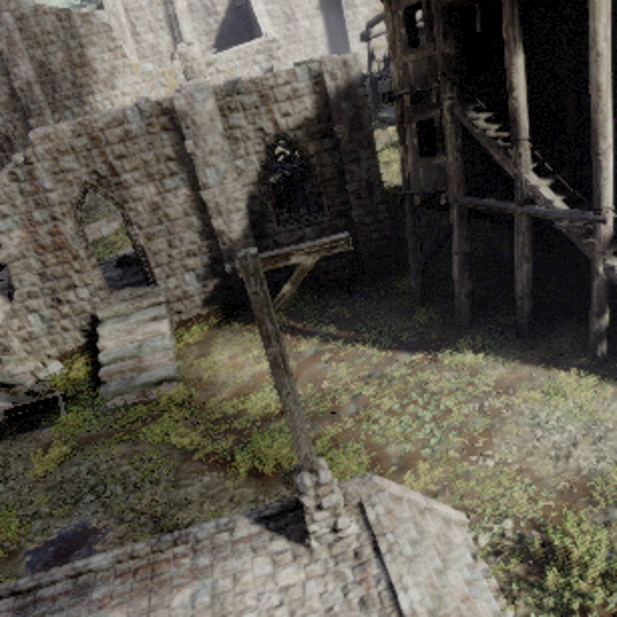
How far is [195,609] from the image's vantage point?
9.41 meters

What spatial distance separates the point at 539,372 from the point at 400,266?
9.81 metres

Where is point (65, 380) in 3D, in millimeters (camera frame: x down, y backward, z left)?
(2639, -22831, 8292)

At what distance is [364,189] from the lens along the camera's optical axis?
2396 cm

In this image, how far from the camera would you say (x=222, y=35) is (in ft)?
162

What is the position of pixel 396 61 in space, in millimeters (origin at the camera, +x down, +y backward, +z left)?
(-6832, -19042, -2591)

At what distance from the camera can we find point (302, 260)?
8.77 metres

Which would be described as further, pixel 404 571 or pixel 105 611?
pixel 105 611

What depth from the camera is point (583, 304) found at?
60.9 ft

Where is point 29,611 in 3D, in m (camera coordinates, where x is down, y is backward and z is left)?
(4.96, -10.30, 4.51)

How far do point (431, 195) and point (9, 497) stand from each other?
46.9 ft

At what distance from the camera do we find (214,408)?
1926 centimetres

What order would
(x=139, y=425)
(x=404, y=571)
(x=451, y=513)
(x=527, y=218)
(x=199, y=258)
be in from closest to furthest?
(x=404, y=571) → (x=451, y=513) → (x=527, y=218) → (x=139, y=425) → (x=199, y=258)

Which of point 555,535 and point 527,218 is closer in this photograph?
point 555,535

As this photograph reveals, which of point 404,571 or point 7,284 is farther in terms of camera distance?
point 7,284

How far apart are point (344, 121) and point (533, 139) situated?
26.0 ft

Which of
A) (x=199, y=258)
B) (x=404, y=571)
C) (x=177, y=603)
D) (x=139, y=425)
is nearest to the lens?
(x=404, y=571)

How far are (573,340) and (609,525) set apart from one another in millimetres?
7415

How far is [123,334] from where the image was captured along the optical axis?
900 inches

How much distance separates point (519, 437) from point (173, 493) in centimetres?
816

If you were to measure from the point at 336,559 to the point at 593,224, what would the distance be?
32.9ft

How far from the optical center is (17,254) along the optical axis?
2343 cm

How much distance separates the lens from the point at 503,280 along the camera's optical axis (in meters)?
21.8
